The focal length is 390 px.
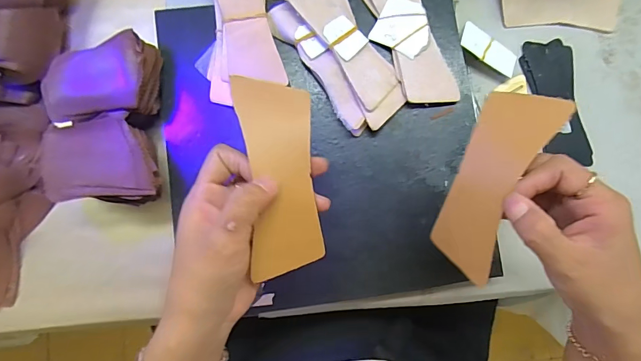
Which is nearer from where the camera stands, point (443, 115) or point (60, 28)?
point (443, 115)

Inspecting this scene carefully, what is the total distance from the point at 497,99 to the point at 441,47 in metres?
0.16

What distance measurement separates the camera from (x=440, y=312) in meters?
0.48

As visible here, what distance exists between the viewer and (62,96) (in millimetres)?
364

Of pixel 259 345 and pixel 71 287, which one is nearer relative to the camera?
pixel 71 287

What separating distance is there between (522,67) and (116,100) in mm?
402

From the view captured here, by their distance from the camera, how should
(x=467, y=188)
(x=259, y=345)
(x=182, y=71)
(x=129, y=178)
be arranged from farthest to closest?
(x=259, y=345) > (x=182, y=71) > (x=129, y=178) > (x=467, y=188)

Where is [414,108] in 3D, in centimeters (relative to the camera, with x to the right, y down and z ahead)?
(9.6, -7.2, 37.9)

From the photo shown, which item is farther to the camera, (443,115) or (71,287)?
(71,287)

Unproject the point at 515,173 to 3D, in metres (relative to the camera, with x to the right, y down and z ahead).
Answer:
(0.124, -0.004, 0.233)

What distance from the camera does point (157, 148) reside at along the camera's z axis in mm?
420

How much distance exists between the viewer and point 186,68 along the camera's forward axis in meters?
0.40

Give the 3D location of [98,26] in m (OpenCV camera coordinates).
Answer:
(-0.227, -0.160, 0.431)

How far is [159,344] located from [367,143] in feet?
0.78

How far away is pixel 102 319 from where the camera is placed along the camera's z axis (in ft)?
1.39

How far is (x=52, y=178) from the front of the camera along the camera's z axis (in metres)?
0.35

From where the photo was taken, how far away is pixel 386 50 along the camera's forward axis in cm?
38.2

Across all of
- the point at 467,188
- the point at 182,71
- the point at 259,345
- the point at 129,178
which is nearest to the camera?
the point at 467,188

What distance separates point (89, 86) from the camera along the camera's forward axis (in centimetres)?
36.2

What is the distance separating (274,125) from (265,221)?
64mm

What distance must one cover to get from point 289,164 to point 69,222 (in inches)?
10.89

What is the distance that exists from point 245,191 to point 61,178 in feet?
0.68

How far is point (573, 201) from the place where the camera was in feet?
0.72
